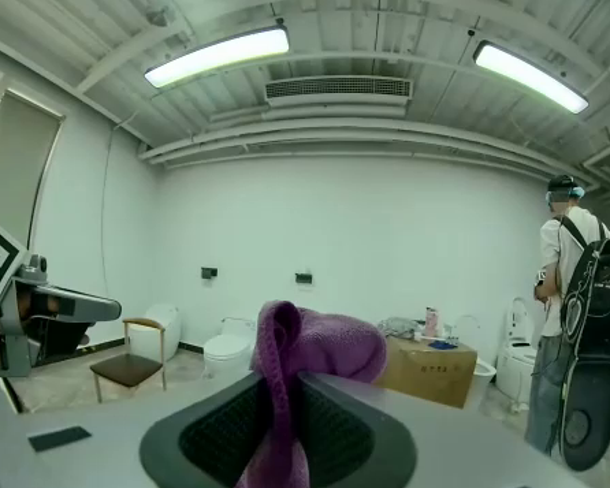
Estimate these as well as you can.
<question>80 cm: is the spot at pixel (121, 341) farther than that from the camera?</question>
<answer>yes</answer>
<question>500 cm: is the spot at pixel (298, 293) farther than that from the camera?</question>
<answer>no</answer>
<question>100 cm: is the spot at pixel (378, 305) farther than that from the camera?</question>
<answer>yes</answer>
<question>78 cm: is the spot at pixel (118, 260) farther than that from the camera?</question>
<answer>yes</answer>
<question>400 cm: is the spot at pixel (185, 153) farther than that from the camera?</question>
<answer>no</answer>
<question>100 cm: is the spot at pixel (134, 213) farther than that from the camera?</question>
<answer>yes</answer>
